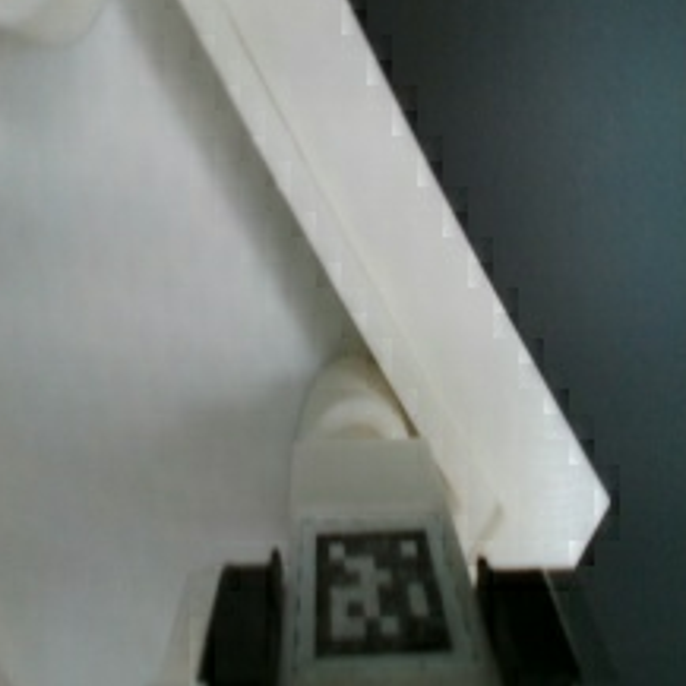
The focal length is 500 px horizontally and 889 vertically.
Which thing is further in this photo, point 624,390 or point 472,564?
point 624,390

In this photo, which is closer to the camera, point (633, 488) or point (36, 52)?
point (36, 52)

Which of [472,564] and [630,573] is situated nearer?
[472,564]

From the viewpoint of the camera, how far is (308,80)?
109mm

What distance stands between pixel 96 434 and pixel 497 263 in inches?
4.68

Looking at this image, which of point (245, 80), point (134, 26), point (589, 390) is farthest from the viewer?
point (589, 390)

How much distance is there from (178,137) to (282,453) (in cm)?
5.7

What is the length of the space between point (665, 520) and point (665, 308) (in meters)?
0.038

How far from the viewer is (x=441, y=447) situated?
12.0cm

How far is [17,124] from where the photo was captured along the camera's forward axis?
133 mm

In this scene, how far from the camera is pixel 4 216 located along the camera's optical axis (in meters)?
0.136

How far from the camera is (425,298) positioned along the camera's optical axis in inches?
4.57

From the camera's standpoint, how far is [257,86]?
109mm

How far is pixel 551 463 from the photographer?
122mm

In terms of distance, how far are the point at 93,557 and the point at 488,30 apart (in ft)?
0.465

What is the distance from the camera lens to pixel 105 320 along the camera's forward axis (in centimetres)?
14.0

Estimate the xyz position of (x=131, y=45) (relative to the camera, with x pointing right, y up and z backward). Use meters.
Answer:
(-0.055, 0.044, -0.131)

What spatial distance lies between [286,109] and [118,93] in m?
0.053

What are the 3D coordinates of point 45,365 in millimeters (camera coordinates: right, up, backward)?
(-83, -3, -141)

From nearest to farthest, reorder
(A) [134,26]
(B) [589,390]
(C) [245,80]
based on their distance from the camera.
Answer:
(C) [245,80] → (A) [134,26] → (B) [589,390]

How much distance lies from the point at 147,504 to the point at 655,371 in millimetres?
154

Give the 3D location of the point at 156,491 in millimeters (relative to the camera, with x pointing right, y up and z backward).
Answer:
(-54, -24, -146)

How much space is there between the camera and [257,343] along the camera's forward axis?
0.142 metres
